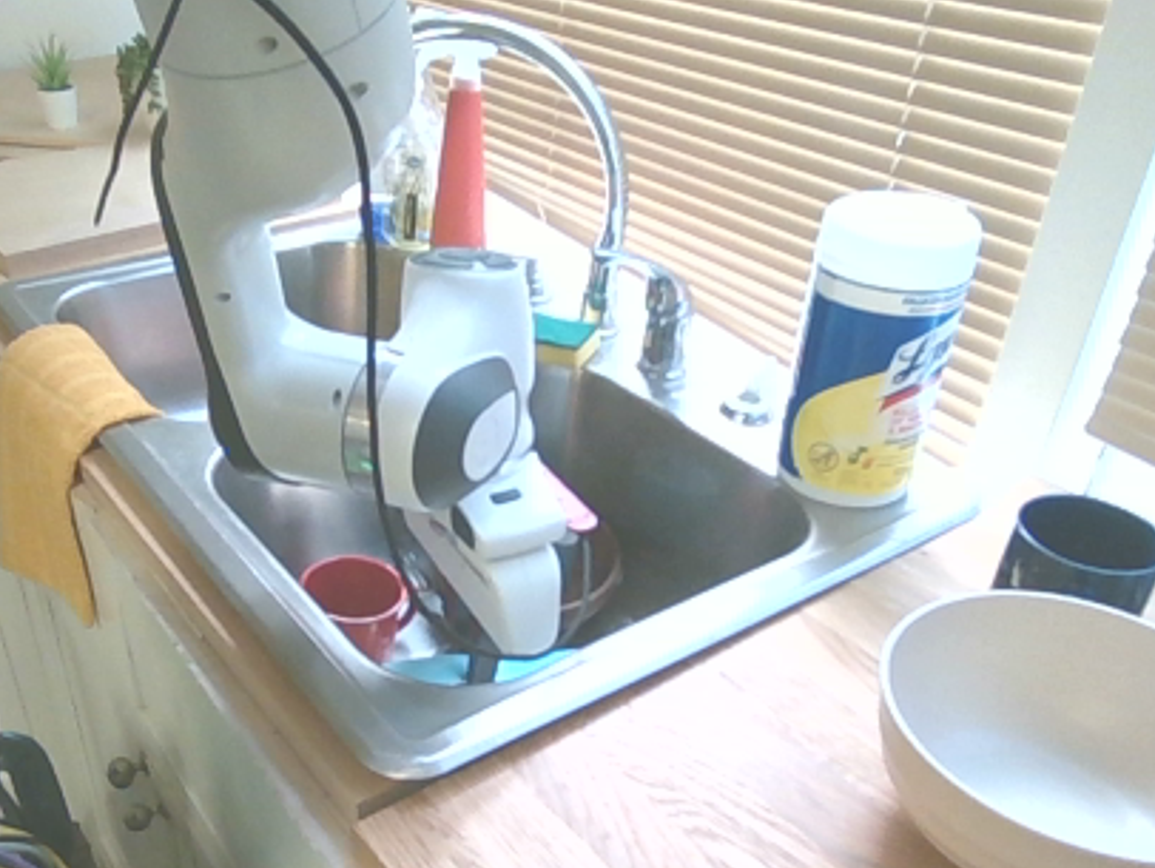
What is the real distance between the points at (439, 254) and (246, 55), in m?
0.24
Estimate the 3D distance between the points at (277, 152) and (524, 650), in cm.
38.2
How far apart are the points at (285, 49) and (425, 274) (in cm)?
23.3
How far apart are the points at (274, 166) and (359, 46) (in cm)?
6.2
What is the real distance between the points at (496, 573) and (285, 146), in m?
0.33
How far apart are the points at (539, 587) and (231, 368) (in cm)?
24.0
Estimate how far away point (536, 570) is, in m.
0.74
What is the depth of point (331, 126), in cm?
47.7
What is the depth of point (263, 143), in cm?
48.0
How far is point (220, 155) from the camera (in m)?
0.50
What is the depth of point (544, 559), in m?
0.74
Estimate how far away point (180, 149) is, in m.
0.52
